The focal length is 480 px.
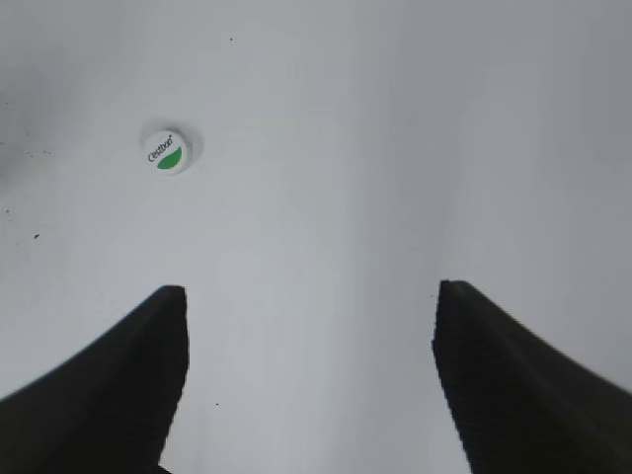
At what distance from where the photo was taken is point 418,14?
33.6cm

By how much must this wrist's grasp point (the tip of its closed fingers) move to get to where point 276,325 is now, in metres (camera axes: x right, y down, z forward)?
(-0.030, 0.053, 0.236)

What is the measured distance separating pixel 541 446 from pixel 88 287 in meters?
0.347

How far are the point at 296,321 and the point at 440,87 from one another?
0.197 metres

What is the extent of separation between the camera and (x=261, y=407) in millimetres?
362

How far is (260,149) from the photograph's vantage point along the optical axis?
34.6 centimetres

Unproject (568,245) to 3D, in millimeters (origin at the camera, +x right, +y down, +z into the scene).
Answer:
(180, 19, 352)

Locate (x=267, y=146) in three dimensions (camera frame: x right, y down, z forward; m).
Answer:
(-0.037, -0.052, 0.346)

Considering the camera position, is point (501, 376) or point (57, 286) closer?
point (501, 376)

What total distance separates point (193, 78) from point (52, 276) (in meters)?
0.175

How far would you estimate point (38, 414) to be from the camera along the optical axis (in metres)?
0.069

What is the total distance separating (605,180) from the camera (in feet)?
1.140

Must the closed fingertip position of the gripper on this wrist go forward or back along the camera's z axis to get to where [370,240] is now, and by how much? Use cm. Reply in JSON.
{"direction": "forward", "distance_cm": 23.1}

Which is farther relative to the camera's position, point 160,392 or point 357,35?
point 357,35

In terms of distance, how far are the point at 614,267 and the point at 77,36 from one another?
1.357ft

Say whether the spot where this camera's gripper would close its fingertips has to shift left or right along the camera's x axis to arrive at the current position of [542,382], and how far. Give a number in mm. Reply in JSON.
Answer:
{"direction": "right", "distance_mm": 36}

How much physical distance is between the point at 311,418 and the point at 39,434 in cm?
32.4

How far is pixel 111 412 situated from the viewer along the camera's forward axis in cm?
8.0

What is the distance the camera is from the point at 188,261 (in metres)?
0.353

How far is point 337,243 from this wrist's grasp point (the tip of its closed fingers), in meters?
0.231

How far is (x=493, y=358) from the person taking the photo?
8.8cm

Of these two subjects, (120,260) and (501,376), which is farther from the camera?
(120,260)

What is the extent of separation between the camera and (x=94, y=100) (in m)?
0.342

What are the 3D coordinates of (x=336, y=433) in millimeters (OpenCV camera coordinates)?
(13, 160, 364)

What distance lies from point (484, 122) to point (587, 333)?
17.2 centimetres
